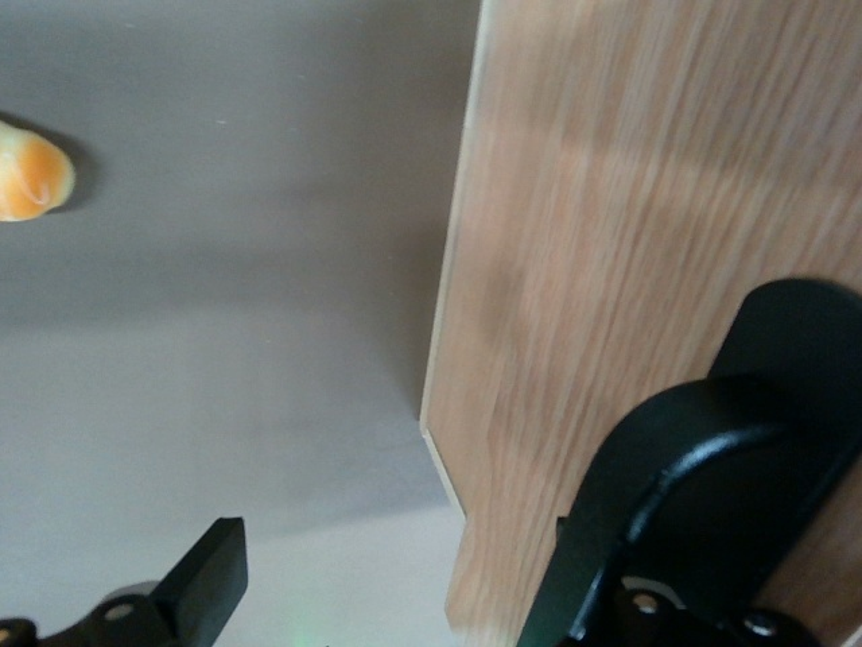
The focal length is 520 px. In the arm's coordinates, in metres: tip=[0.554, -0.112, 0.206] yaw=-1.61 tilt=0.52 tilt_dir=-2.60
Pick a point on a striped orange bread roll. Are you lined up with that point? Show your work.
Striped orange bread roll: pixel (37, 174)
Where the gripper would land: (313, 240)
Gap right in the picture ≈ -0.122 m
Gap up in the picture ≈ 0.061 m
Picture right, in the arm's axes = (cos(yaw), sin(yaw)) = (cos(-1.61), sin(-1.61)) = (-0.039, -0.999)
Picture up, in the arm's axes = (-sin(yaw), cos(yaw)) = (0.999, -0.039)
Move = gap right × picture right + gap up × picture up = -0.122 × (-0.039, -0.999) + 0.061 × (0.999, -0.039) = (0.066, 0.119) m
New position = tip + move = (0.554, -0.112) + (0.066, 0.119) = (0.620, 0.007) m
Length of the move = √(0.066² + 0.119²) = 0.136 m
Lined up (within 0.02 m)? 0.136 ≥ 0.02, so no
